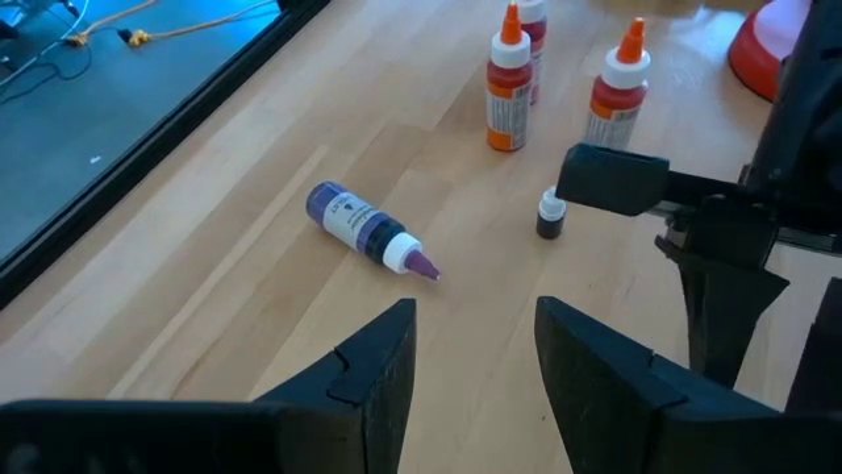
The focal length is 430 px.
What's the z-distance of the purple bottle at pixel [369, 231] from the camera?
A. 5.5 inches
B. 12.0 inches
B
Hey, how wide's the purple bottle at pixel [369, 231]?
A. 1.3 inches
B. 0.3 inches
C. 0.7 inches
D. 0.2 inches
A
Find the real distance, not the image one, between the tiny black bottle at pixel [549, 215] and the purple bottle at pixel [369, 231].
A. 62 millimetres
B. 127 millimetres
B
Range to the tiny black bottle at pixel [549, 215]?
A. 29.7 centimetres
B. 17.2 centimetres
A
